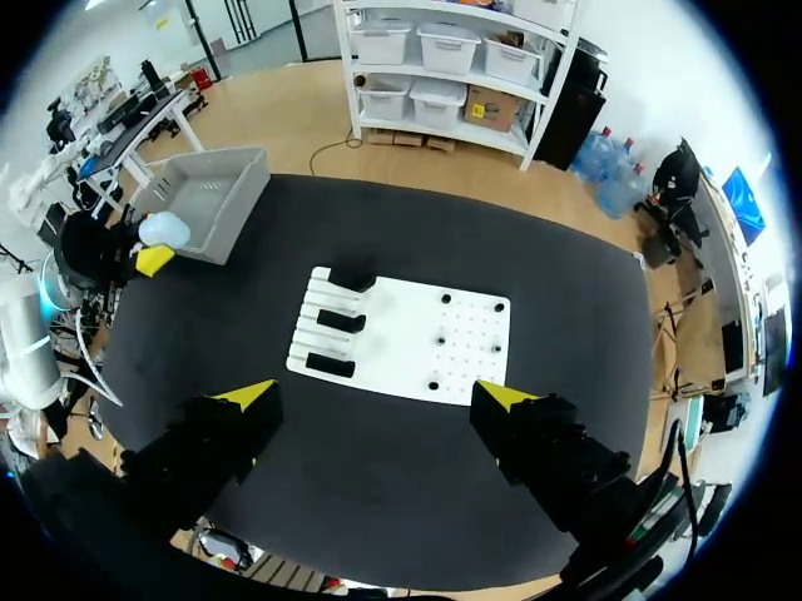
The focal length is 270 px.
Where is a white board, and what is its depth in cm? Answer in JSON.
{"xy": [419, 341], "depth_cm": 34.5}
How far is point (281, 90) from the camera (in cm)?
200.1
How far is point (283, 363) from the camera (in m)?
0.344
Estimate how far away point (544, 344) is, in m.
0.339
